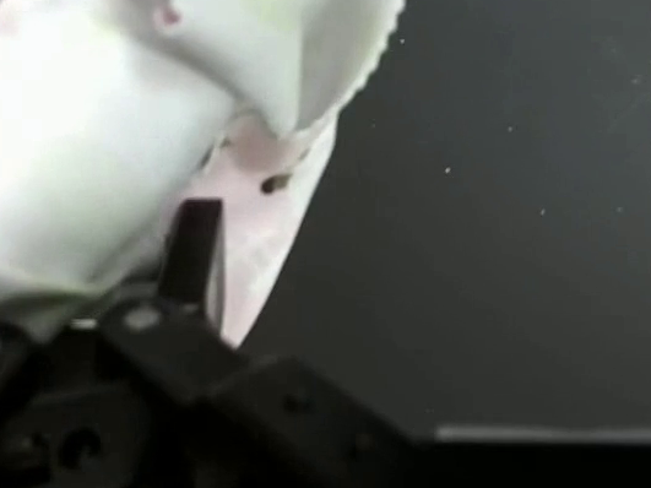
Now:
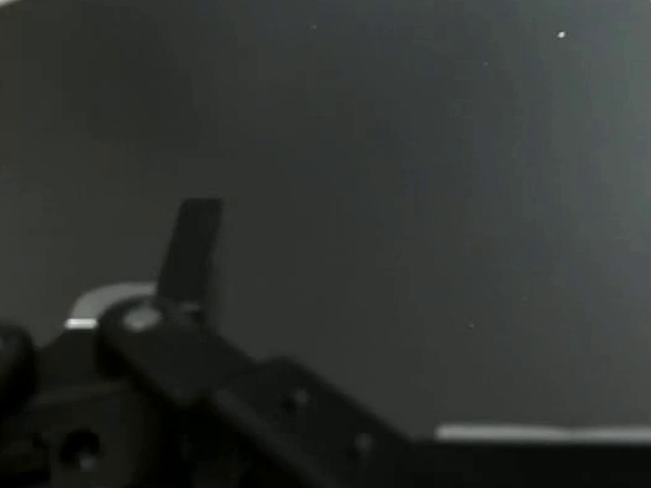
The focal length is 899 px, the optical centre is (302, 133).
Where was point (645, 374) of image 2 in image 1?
[563, 411]
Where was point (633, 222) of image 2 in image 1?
[531, 300]
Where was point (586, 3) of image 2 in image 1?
[463, 143]
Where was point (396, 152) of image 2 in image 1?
[340, 295]
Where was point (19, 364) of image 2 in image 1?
on the gripper
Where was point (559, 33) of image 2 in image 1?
[448, 171]
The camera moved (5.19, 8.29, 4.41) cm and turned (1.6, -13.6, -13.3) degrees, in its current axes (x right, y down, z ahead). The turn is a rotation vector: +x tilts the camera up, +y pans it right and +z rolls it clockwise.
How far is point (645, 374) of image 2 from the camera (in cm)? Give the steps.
Match in image 1: (563, 411)
Lens distortion: small
With the camera's turn undone = (563, 411) rotated by (-1.6, 13.6, 13.3) degrees = (733, 552)
Parallax in y = 552 - 374 = 178 px
Pixels from centre = 552 - 133 = 419 px
Depth = (focal length * move down - pixels from centre * move ahead) / parallax = (899 * 8.29 - 419 * 4.41) / 178 = (7452.71 - 1847.79) / 178 = 5604.92 / 178 = 31.5 cm
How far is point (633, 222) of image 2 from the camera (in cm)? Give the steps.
Match in image 1: (531, 300)
Lens distortion: small
With the camera's turn undone = (531, 300) rotated by (-1.6, 13.6, 13.3) degrees = (724, 422)
Parallax in y = 422 - 222 = 200 px
Pixels from centre = 422 - 133 = 289 px
Depth = (focal length * move down - pixels from centre * move ahead) / parallax = (899 * 8.29 - 289 * 4.41) / 200 = (7452.71 - 1274.49) / 200 = 6178.22 / 200 = 30.9 cm
